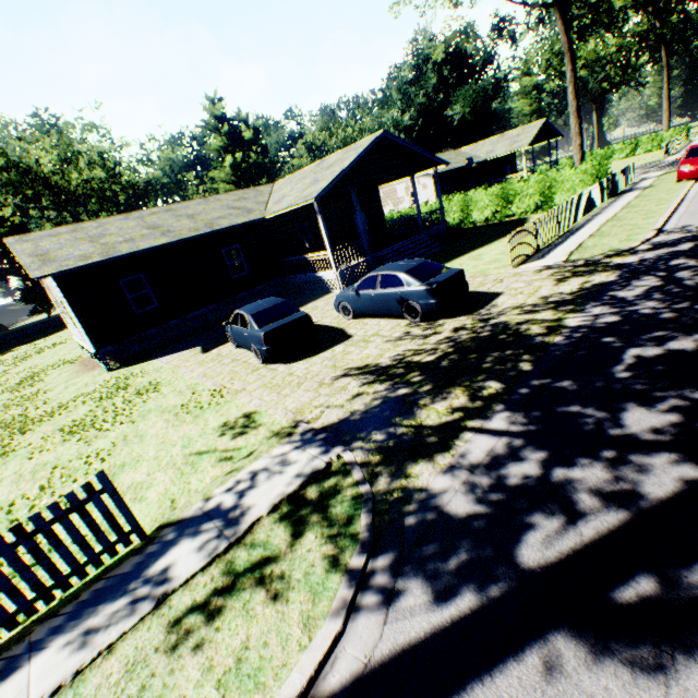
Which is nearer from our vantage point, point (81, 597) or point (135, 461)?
point (81, 597)

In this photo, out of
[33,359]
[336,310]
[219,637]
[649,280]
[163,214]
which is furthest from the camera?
[33,359]

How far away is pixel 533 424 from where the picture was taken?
5.23 meters

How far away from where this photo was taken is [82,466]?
8.05 meters

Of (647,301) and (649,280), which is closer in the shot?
(647,301)

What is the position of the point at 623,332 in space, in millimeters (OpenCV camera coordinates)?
(5431, -335, 6910)

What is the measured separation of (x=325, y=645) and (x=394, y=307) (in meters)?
8.83

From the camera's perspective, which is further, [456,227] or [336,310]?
[456,227]

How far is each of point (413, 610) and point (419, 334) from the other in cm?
714

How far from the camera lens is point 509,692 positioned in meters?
2.67

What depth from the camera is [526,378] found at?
6.34m

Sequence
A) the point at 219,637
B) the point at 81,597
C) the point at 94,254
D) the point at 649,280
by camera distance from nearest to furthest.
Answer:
1. the point at 219,637
2. the point at 81,597
3. the point at 649,280
4. the point at 94,254

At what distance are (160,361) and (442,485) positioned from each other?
543 inches

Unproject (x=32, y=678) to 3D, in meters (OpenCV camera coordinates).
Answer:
(-3.37, 3.51, 3.71)

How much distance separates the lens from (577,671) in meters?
2.68

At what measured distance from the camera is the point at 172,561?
4645 millimetres

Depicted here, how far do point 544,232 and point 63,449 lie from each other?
18.2 m

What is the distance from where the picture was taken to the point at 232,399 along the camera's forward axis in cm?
916

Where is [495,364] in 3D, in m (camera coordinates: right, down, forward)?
(2.96, 0.32, 7.03)

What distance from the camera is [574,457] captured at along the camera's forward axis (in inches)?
177

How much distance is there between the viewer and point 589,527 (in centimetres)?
364

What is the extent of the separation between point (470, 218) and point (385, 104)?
159 feet

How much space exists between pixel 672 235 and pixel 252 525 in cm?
1522
